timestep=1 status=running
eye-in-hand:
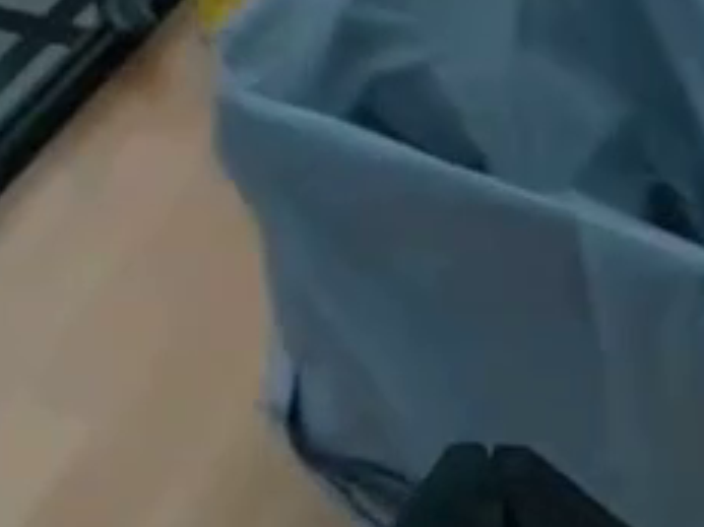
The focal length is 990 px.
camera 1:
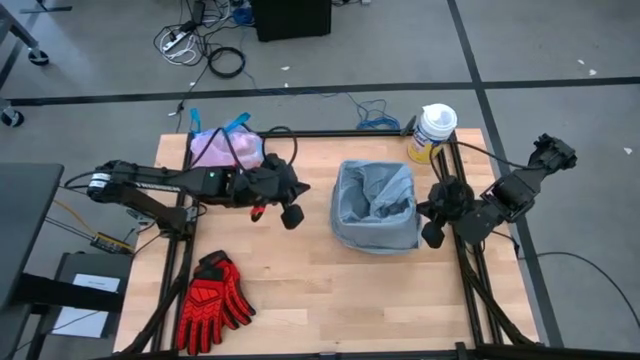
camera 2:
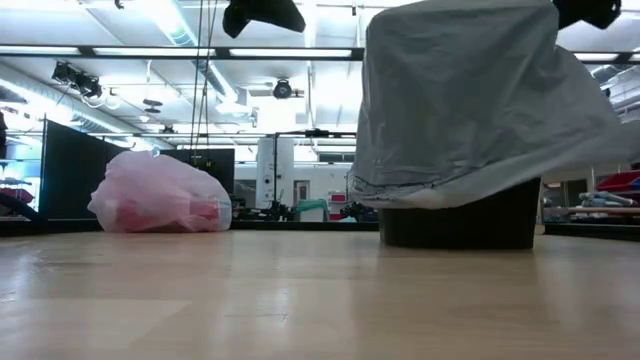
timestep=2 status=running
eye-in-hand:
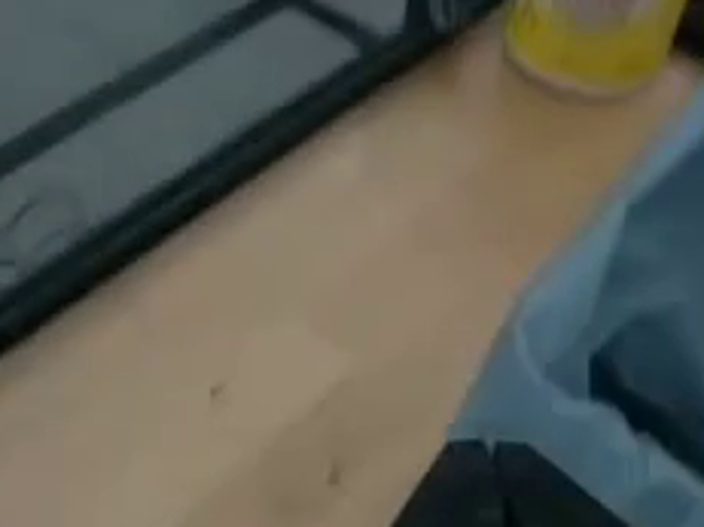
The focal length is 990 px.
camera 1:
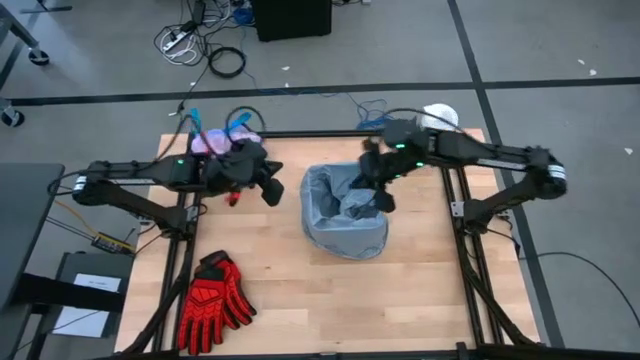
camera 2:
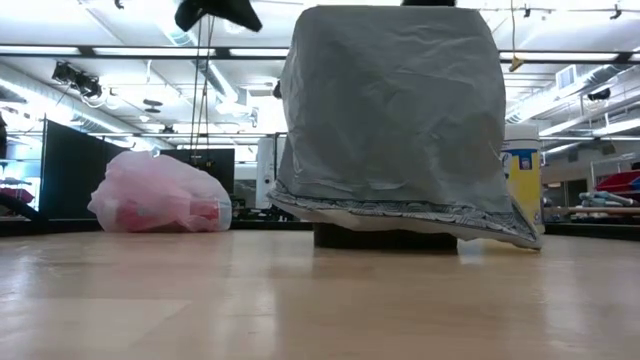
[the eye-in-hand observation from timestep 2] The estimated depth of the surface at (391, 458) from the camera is 18.0 inches.
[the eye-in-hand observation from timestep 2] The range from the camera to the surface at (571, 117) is 24.6 inches.
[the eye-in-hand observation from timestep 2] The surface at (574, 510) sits 3.4 inches from the camera.
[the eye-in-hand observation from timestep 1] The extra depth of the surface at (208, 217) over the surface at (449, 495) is 17.0 inches.
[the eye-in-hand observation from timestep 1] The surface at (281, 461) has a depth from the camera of 16.6 inches.
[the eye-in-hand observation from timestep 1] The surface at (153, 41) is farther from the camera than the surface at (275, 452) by 7.7 inches.
